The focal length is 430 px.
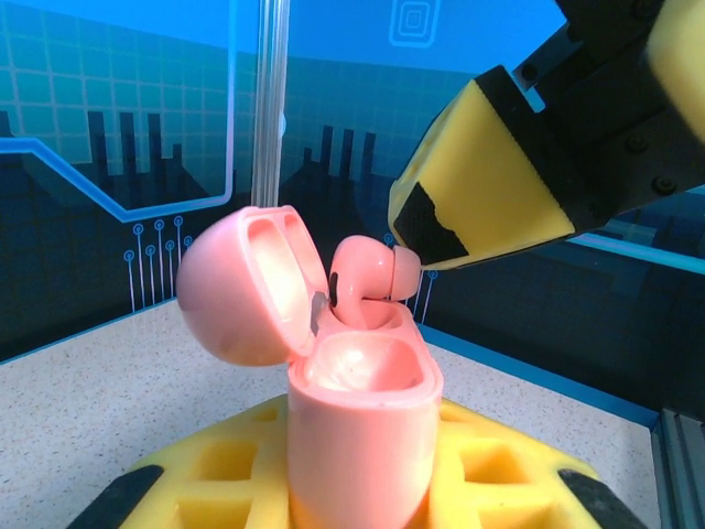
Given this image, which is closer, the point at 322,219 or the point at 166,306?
the point at 166,306

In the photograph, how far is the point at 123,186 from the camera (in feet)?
2.028

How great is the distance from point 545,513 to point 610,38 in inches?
4.81

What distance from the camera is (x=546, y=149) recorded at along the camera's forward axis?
136mm

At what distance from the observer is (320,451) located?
2.02 inches

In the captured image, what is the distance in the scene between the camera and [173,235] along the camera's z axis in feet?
2.343

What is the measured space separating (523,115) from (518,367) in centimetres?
60.3

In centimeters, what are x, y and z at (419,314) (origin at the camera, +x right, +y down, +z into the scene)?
(11.8, 9.0, 75.9)

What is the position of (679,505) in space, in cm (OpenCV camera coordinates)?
(33.6, 24.8, 43.8)

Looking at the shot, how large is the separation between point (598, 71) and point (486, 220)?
0.186 ft

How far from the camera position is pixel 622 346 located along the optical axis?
1.976 feet

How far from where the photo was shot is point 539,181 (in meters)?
0.131

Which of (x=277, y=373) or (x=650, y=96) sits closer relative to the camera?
(x=650, y=96)

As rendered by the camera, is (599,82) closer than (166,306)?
Yes

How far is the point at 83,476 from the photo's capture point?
387 mm

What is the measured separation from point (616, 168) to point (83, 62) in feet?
2.015

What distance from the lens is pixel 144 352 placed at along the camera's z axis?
0.575m
